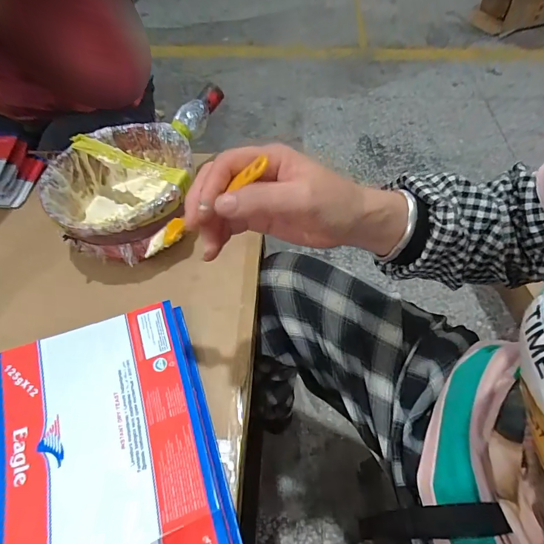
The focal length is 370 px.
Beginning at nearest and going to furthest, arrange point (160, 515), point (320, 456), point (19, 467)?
point (160, 515)
point (19, 467)
point (320, 456)

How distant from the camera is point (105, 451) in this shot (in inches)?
14.57

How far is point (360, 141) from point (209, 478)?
6.189ft

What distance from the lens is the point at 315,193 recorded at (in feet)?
0.80

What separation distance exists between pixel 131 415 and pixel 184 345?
0.09 m

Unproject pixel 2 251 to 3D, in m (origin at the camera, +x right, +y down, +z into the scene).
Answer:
(-0.375, -0.029, 0.517)

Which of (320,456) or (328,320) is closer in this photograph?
(328,320)

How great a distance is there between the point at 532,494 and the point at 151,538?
0.29 m

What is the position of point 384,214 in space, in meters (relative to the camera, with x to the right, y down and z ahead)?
(0.085, -0.043, 0.280)

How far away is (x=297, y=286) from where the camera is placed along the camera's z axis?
0.49 metres

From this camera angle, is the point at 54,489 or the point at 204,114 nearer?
the point at 54,489

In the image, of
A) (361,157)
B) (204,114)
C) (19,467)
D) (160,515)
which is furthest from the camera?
(361,157)

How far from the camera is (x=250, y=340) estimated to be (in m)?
0.45

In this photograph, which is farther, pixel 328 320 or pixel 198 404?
pixel 328 320

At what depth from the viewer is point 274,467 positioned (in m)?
1.00

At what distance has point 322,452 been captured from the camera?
1.03 m

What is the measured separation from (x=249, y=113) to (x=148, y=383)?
2041 mm

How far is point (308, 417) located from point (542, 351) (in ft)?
3.09

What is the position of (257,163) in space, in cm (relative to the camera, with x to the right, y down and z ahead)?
(-0.9, -6.8, 23.4)

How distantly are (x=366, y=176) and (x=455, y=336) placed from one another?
55.76 inches

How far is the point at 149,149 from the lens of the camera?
22.25 inches

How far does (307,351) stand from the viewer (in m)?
0.50

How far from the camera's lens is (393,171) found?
177.8 cm
